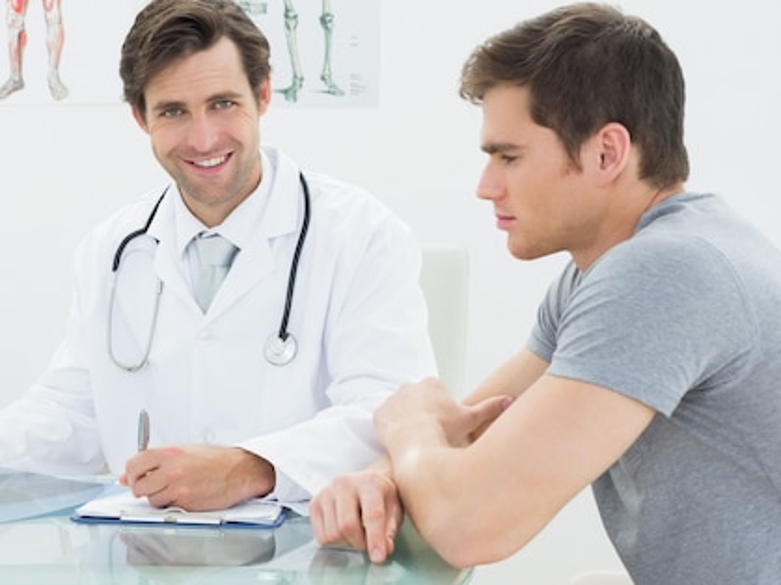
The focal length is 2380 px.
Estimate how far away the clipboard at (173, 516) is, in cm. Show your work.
Endpoints: (80, 506), (285, 514)
Actual size ≈ 22.3 cm
Size in the image = sqrt((285 - 80)^2 + (514 - 506)^2) = 205 px
Distance from the camera = focal length * actual size / size in the image = 2380 * 22.3 / 205 = 258.9 cm
